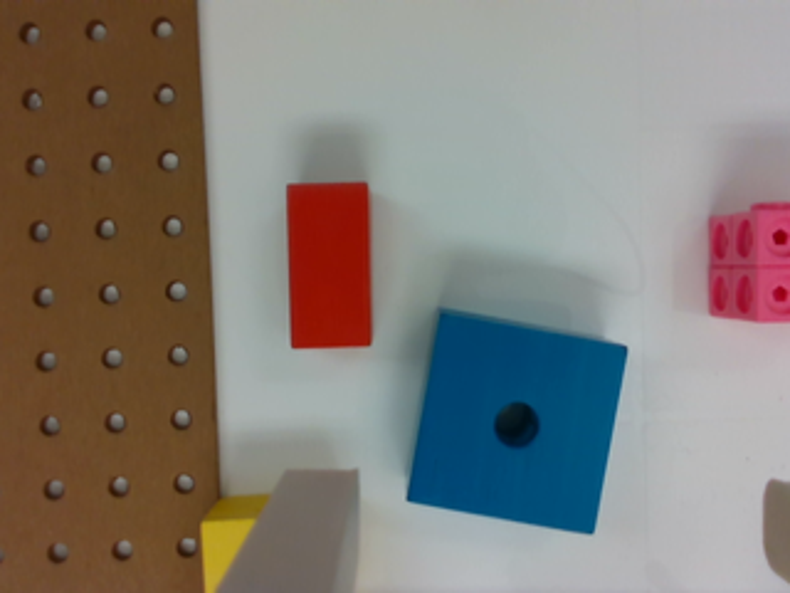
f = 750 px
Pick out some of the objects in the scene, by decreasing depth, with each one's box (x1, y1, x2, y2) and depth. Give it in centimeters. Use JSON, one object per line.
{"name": "brown pegboard", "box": [0, 0, 217, 593], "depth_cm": 29.5}
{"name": "red rectangular block", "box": [709, 267, 736, 319], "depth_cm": 29.0}
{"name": "red rectangular block", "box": [709, 215, 736, 267], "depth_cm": 29.0}
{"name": "blue block with hole", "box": [407, 311, 627, 534], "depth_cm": 28.5}
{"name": "yellow block", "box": [200, 494, 269, 593], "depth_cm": 27.1}
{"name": "pink linking cube", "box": [709, 203, 790, 324], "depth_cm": 26.6}
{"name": "red rectangular block", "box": [289, 183, 373, 348], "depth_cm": 26.6}
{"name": "red rectangular block", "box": [731, 267, 790, 324], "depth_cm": 25.8}
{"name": "red rectangular block", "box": [731, 203, 790, 267], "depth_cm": 25.7}

